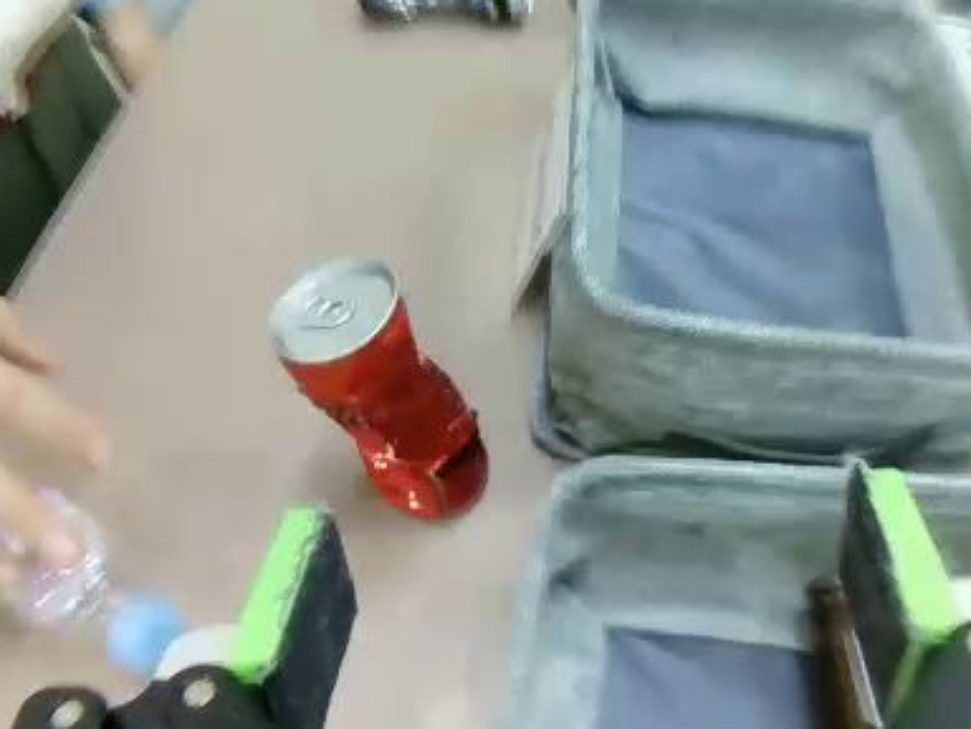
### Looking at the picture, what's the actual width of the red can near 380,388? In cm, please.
4.4 centimeters

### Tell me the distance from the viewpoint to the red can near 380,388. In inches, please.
13.1 inches

